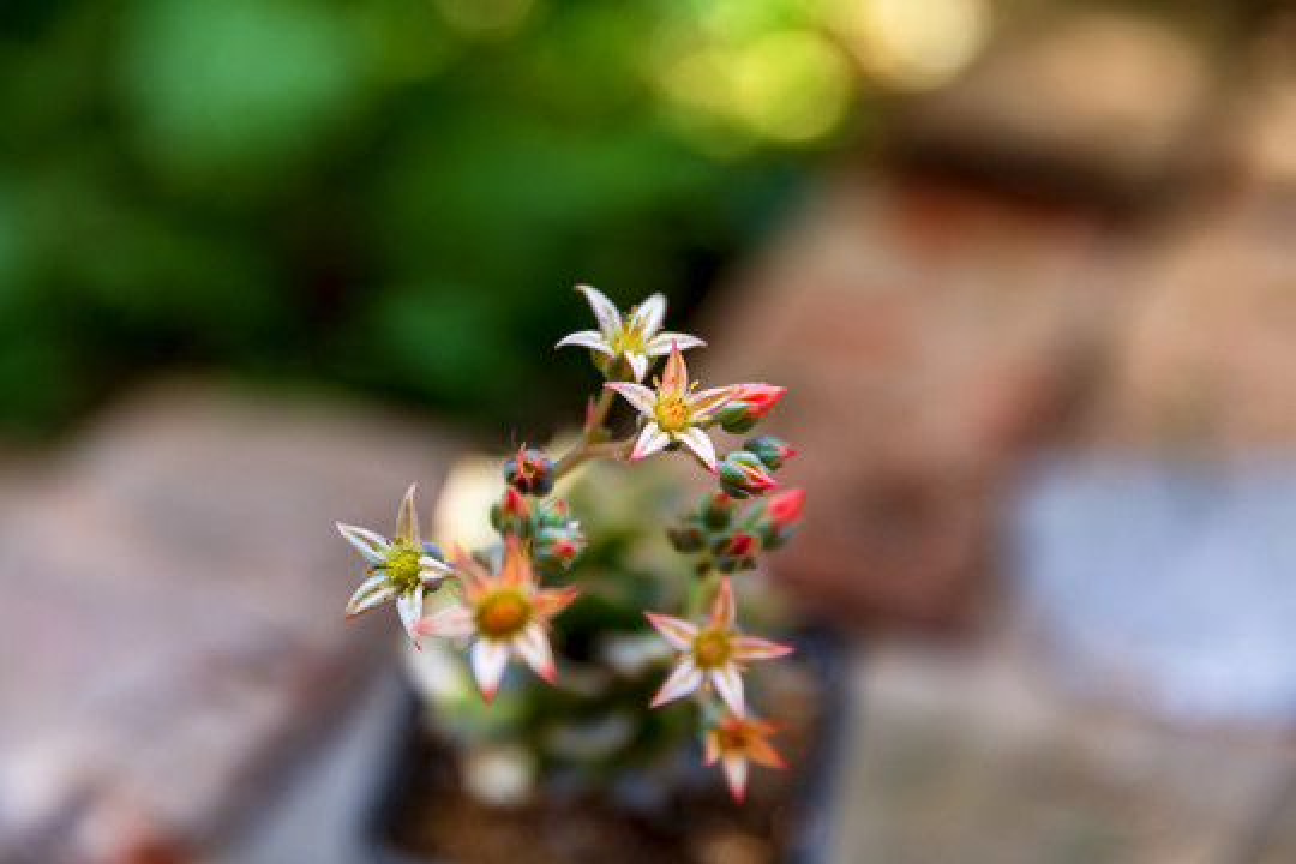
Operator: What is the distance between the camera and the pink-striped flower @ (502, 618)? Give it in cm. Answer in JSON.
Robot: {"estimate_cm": 20.5}
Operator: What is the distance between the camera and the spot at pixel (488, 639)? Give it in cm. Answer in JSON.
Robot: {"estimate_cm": 20.4}
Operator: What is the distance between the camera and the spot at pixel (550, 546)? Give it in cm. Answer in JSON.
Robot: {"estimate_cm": 21.2}
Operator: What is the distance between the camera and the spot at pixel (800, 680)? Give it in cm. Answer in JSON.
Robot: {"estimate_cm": 29.4}
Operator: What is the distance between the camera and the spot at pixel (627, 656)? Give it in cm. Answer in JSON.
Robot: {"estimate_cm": 24.9}
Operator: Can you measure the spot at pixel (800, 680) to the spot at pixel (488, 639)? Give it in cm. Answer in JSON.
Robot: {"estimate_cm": 9.8}
